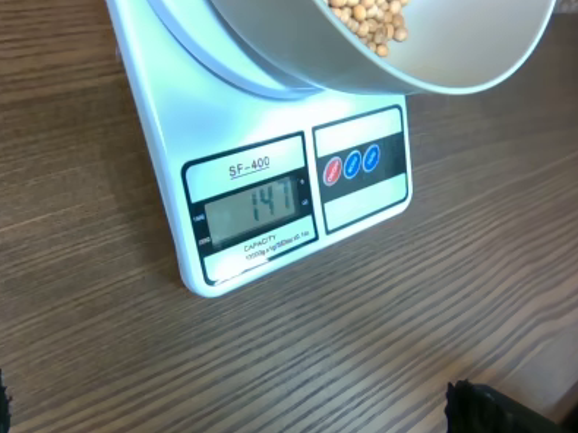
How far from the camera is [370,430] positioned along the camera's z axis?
0.955 feet

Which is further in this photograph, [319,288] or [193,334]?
[319,288]

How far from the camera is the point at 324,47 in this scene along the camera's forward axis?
0.14 m

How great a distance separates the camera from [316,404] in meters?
0.26

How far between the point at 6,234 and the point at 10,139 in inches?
1.42

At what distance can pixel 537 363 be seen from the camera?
1.356ft

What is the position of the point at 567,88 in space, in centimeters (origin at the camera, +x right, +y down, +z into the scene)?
(23.5, -10.8, 43.2)

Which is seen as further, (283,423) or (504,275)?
(504,275)

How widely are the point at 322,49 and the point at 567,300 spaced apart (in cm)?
39.9

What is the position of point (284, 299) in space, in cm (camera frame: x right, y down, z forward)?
(-0.3, 4.3, 25.0)

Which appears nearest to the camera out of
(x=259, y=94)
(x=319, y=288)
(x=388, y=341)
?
(x=259, y=94)

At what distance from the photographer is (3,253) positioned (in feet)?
0.55

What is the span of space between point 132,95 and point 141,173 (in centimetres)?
3.3

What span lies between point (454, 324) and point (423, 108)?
148mm

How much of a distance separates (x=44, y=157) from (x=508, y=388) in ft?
1.23

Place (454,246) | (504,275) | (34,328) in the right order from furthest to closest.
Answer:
(504,275), (454,246), (34,328)

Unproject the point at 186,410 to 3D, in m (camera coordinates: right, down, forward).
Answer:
(-0.048, 0.091, 0.215)

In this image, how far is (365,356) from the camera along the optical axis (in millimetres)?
287

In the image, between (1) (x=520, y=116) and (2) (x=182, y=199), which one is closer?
(2) (x=182, y=199)

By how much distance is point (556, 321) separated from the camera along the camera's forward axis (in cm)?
43.1

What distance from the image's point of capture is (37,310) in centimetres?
17.5

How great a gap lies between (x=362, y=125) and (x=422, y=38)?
1.91 inches

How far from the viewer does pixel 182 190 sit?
0.621 ft
